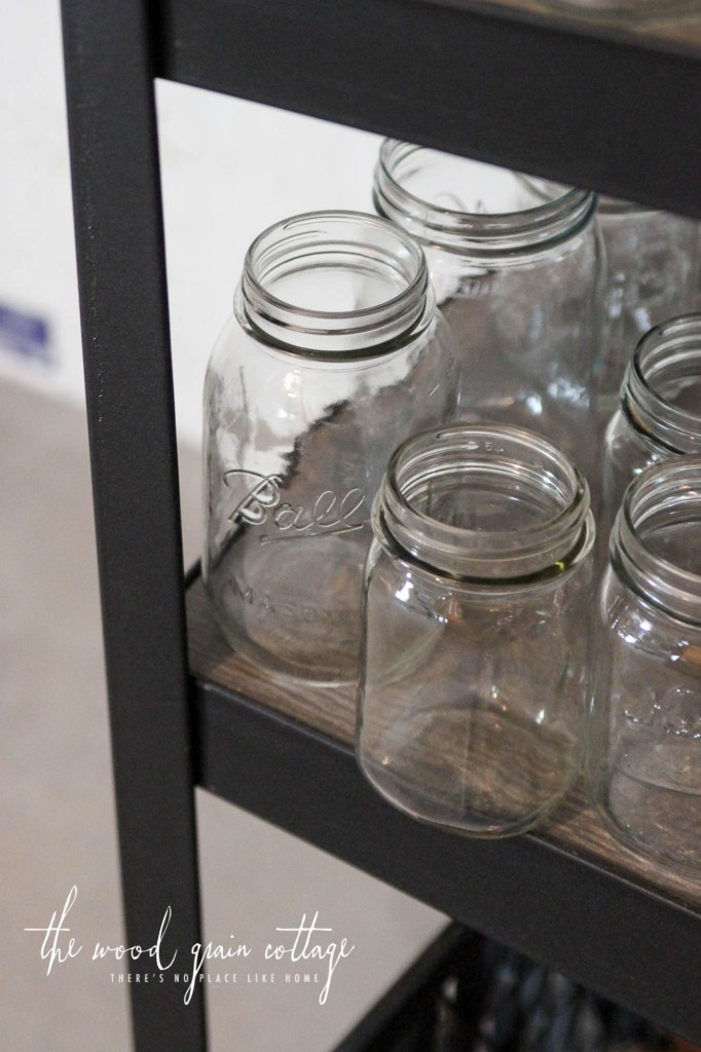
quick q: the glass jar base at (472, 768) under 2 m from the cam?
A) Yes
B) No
A) Yes
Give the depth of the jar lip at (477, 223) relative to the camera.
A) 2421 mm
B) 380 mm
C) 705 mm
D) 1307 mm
C) 705 mm
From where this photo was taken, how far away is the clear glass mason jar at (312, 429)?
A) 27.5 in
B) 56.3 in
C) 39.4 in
A) 27.5 in
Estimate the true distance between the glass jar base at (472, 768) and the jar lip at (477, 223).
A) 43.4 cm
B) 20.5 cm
B) 20.5 cm
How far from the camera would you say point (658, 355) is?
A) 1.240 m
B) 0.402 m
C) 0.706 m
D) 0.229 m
C) 0.706 m
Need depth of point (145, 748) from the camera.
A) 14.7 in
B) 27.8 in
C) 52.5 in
B) 27.8 in
